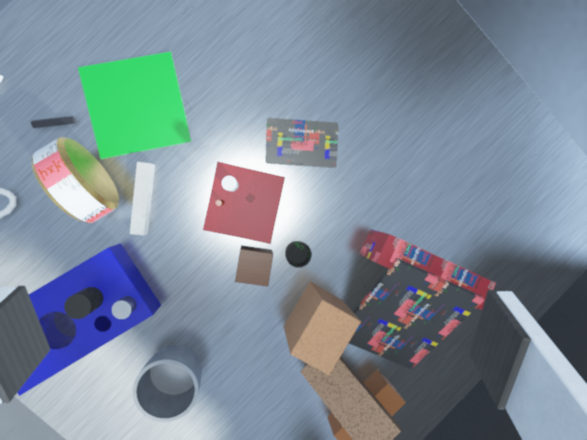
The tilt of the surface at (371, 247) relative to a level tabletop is 90 degrees.
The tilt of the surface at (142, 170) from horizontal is 0 degrees.
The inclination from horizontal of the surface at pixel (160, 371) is 0 degrees.
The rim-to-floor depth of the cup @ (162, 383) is 4.5 cm.
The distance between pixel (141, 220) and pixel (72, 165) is 9.4 cm.
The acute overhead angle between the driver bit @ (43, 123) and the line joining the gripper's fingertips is 9 degrees.
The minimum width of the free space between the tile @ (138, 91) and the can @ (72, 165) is 0.6 cm.
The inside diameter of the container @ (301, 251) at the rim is 2.8 cm.
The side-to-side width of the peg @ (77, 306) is 2.5 cm.
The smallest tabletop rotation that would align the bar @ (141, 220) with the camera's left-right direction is 83 degrees.
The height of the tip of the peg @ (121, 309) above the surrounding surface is 1.9 cm.
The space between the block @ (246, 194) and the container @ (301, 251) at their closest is 1.9 cm.
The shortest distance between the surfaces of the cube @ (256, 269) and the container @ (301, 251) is 1.5 cm.
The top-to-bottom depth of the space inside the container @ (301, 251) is 1.6 cm.
